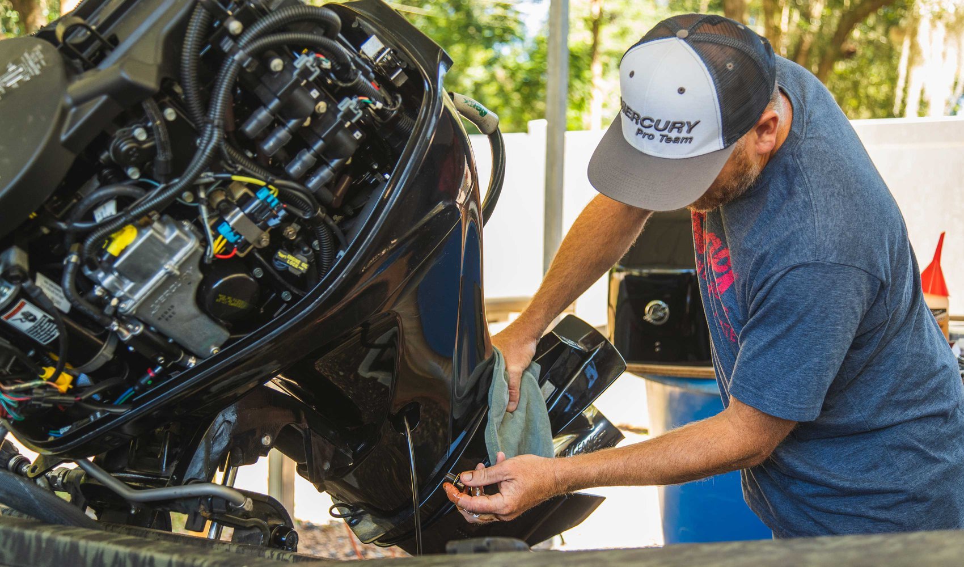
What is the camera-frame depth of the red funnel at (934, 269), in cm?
265.8
